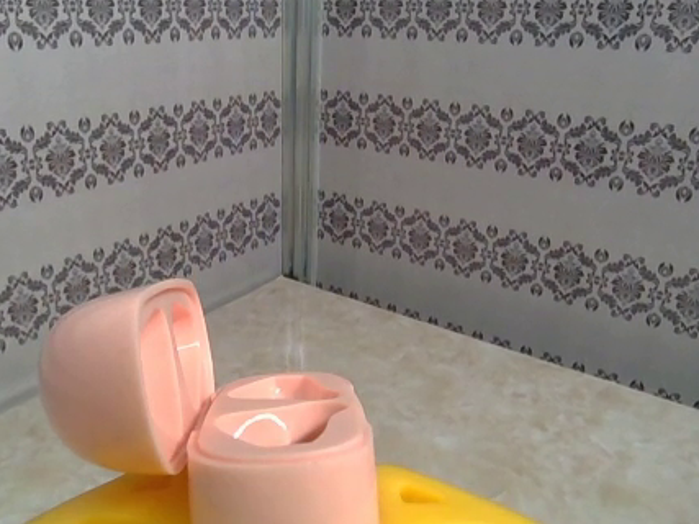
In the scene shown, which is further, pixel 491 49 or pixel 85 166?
pixel 491 49

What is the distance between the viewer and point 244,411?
7.4 cm

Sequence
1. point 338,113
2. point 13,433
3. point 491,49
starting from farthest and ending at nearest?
point 338,113 → point 491,49 → point 13,433

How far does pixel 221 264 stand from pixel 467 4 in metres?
0.412

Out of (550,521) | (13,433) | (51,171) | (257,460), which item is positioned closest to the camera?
(257,460)

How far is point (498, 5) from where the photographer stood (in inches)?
26.59

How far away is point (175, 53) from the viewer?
665mm

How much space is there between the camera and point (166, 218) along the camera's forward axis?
70.8cm

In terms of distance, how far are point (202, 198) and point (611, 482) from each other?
0.505 meters

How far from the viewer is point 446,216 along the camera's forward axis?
2.559 ft

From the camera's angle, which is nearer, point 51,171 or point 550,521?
point 550,521

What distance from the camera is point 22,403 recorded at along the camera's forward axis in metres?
0.555

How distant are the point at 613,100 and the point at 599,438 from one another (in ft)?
1.040

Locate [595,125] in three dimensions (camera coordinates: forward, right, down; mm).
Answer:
(660, 241, -135)

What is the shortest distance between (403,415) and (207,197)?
1.146 ft

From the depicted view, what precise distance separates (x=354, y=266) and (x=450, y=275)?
140mm

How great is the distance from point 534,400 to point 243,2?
0.529m

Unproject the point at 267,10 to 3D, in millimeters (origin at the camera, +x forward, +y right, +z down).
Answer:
(765, -99, -301)

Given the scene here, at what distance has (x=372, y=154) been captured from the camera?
81.1 centimetres

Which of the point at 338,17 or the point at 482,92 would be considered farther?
the point at 338,17

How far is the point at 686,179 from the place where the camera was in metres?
0.629

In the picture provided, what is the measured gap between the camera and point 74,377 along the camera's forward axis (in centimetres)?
6.4

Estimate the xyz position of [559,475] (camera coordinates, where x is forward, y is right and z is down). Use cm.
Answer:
(51.5, 16.1, 16.6)
